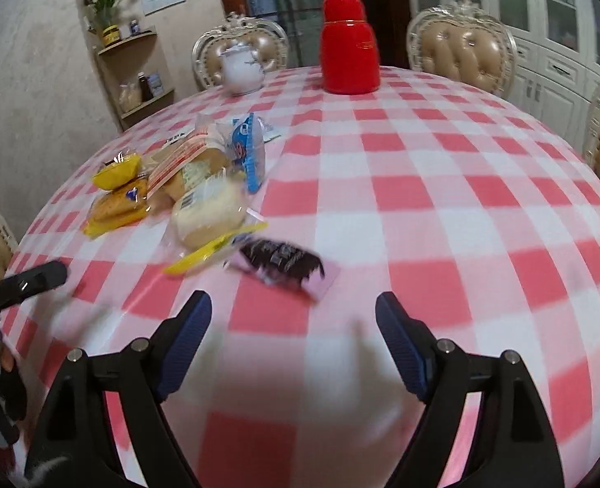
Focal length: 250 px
Question: Please report the distance between the lens and the spot at x=284, y=342.
Answer: About 152 mm.

Question: Between the spot at x=204, y=303 and the spot at x=151, y=368, which is at greater depth?
Answer: The spot at x=204, y=303.

Question: What's the distance from my viewpoint to the table at x=455, y=226?
Answer: About 190 mm.

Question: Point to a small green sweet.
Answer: Not in view.

